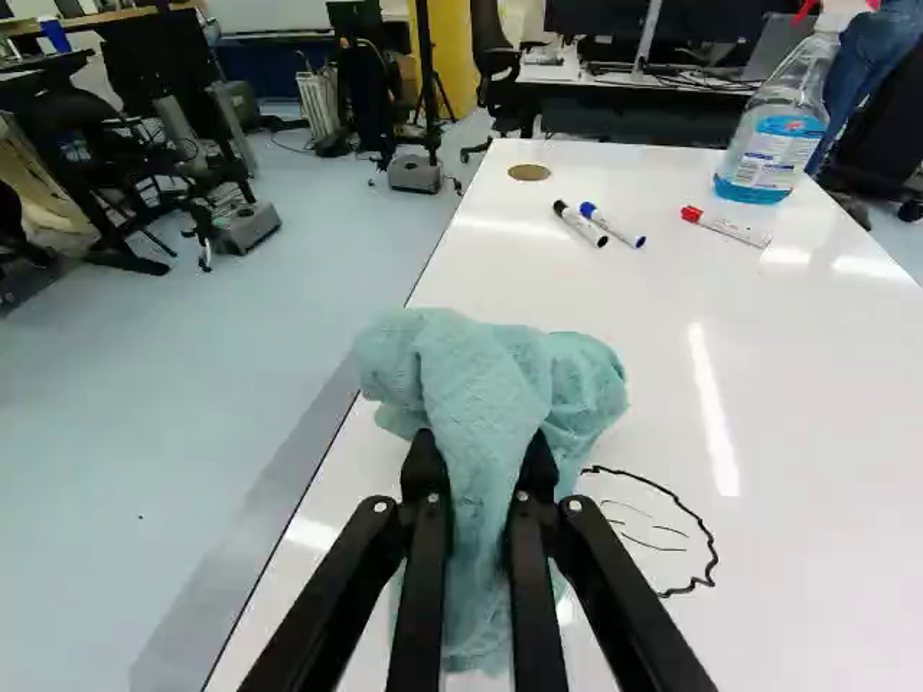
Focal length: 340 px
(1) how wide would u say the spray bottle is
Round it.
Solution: I'd say 0.11m.
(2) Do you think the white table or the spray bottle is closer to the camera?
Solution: The nearer one is the white table.
